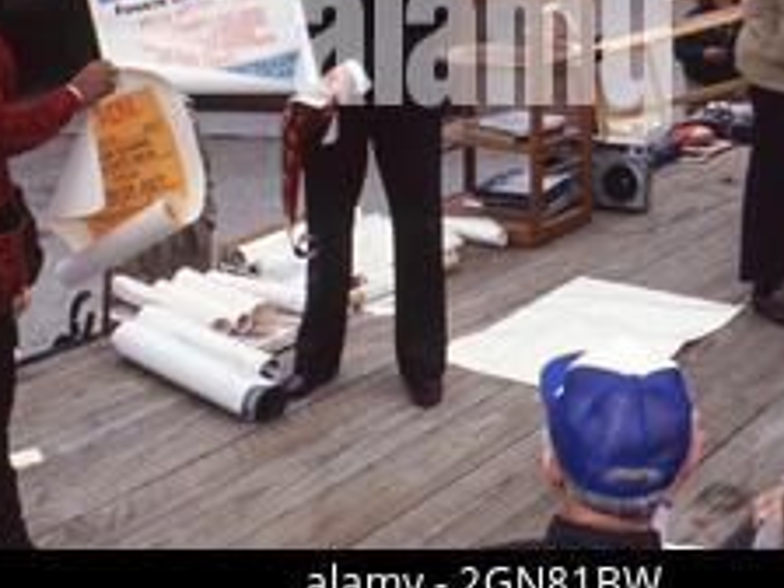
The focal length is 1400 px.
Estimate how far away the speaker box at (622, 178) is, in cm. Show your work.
Opposite edges: (624, 144), (624, 212)
Real span ≈ 31.0 cm
Span in the image = 212 − 144 = 68 px
Distance = focal length × real span ÷ span in the image = 1400 × 31.0 ÷ 68 = 638.2 cm
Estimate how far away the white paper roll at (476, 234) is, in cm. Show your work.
Opposite edges: (444, 225), (507, 235)
Real span ≈ 26.6 cm
Span in the image = √((507 − 444)² + (235 − 225)²) = 64 px
Distance = focal length × real span ÷ span in the image = 1400 × 26.6 ÷ 64 = 581.9 cm
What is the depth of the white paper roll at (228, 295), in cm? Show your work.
Opposite edges: (179, 271), (268, 321)
Real span ≈ 35.5 cm
Span in the image = √((268 − 179)² + (321 − 271)²) = 102 px
Distance = focal length × real span ÷ span in the image = 1400 × 35.5 ÷ 102 = 487.3 cm
